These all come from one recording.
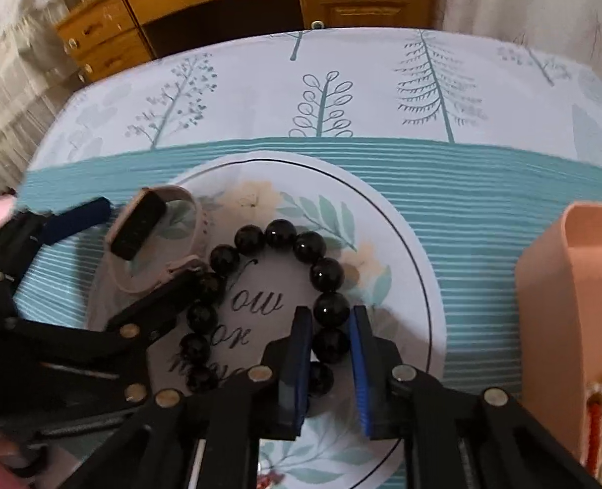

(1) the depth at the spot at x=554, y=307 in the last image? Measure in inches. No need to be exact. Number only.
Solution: 3
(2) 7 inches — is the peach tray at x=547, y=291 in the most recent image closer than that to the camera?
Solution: Yes.
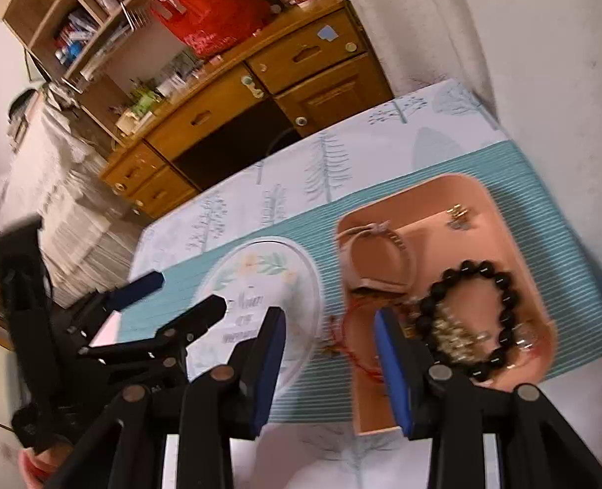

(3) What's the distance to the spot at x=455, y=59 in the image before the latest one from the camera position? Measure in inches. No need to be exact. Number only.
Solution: 7
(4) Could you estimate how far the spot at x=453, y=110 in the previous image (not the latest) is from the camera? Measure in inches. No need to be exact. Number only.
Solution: 6
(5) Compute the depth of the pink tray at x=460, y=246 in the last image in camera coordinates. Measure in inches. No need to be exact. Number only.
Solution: 9
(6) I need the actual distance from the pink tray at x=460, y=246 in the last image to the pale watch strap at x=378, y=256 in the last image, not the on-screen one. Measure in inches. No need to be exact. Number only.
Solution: 3
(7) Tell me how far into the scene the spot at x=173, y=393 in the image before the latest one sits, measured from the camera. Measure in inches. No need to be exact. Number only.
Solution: 3
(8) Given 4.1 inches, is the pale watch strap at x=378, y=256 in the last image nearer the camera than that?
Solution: No.
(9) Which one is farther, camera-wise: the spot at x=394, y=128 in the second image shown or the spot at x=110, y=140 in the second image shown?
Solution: spot at x=110, y=140 in the second image shown
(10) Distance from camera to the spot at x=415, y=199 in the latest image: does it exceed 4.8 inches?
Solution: Yes.
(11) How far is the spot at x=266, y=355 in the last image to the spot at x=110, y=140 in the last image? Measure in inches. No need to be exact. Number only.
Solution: 62
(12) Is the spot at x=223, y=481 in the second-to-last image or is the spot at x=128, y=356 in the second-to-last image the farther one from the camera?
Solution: spot at x=128, y=356 in the second-to-last image
